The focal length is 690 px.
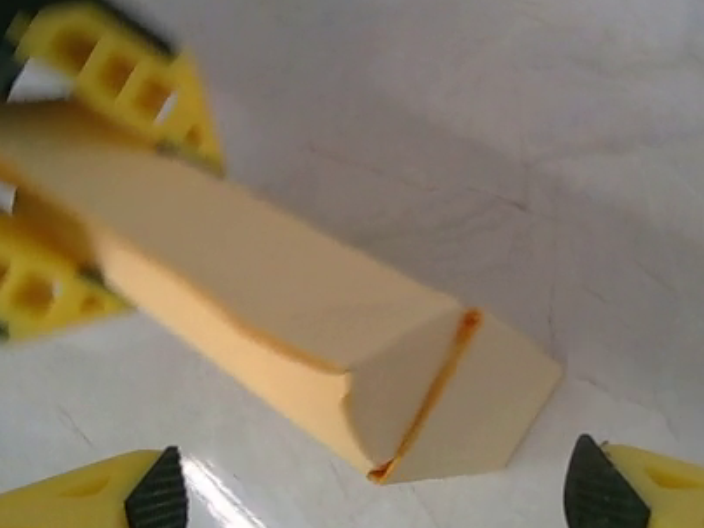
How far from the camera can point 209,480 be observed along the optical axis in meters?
0.274

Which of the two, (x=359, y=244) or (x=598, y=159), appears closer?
(x=598, y=159)

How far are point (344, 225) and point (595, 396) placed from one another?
116 mm

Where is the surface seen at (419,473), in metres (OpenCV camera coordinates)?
(0.015, 0.047, 0.157)

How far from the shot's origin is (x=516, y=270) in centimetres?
24.5

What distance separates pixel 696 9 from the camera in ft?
0.796

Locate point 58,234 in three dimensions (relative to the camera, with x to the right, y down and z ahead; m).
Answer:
(-0.079, -0.008, 0.184)

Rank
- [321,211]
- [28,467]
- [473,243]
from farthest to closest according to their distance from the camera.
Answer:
[28,467] → [321,211] → [473,243]

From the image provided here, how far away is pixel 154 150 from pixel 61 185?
2.8cm

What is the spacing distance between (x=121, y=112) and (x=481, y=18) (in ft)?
0.537

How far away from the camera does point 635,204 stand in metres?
0.234

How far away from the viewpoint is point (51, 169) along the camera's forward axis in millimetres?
178

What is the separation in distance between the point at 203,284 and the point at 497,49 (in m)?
0.177

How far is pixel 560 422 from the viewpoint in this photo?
0.225 meters

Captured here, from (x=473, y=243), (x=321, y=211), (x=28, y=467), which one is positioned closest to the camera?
(x=473, y=243)

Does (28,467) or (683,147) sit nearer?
(683,147)

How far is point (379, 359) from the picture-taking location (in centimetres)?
12.5

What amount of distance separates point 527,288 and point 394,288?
104mm

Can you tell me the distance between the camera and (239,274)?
15.5 centimetres

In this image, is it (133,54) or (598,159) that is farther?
(598,159)

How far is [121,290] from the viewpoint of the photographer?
7.19 inches

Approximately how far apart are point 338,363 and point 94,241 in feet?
0.271

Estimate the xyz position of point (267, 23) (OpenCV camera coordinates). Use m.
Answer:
(-0.041, -0.117, 0.328)
